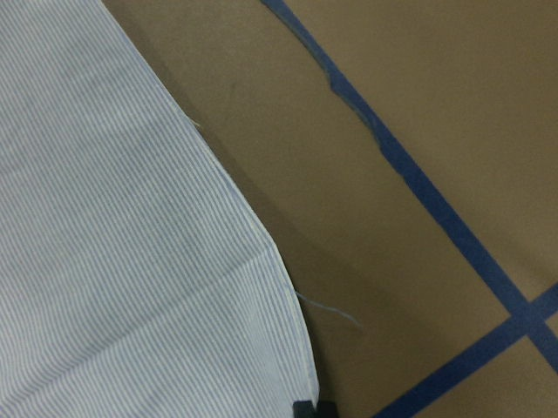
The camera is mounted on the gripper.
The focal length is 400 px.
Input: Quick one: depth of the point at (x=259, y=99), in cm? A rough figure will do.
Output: Depth: 21 centimetres.
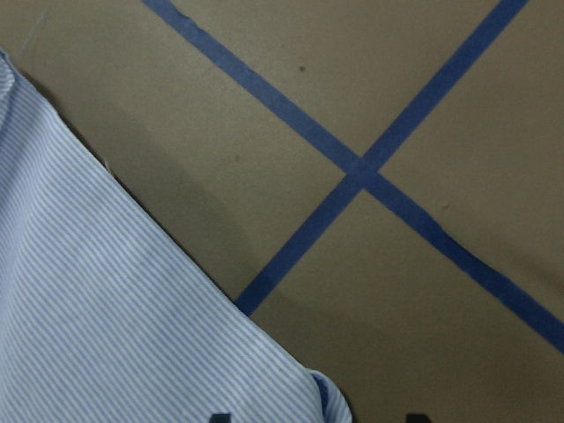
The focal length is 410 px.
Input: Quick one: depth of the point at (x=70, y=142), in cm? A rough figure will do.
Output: Depth: 21 centimetres.
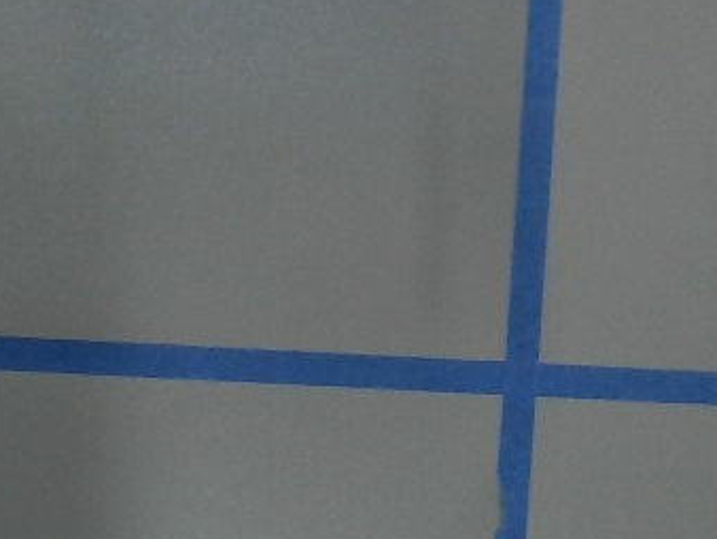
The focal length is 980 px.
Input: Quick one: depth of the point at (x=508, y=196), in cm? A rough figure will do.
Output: Depth: 30 centimetres.
